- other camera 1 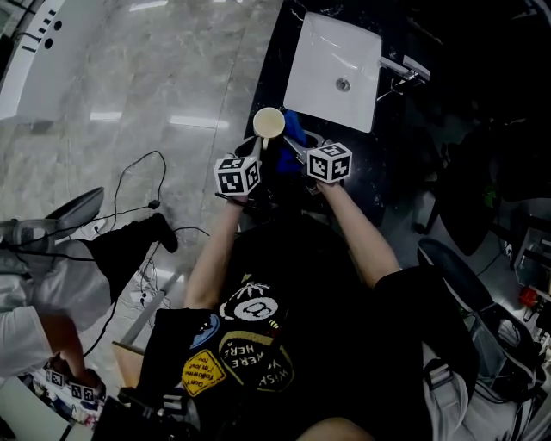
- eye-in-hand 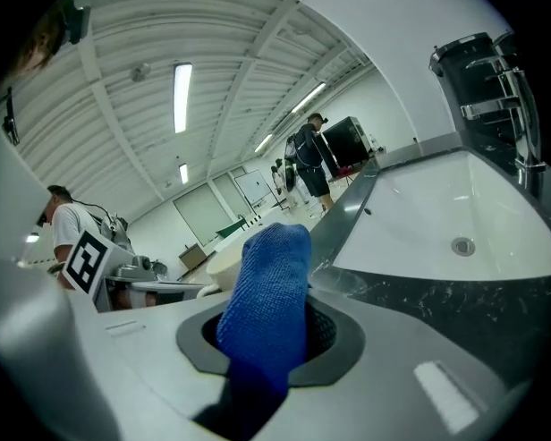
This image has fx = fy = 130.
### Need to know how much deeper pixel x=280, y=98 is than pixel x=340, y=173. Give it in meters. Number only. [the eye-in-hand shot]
1.76

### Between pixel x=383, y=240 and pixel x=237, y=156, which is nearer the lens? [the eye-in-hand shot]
pixel x=383, y=240

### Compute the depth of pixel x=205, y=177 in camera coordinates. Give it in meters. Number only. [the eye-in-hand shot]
4.95

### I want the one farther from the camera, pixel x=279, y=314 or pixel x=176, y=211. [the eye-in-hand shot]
pixel x=176, y=211

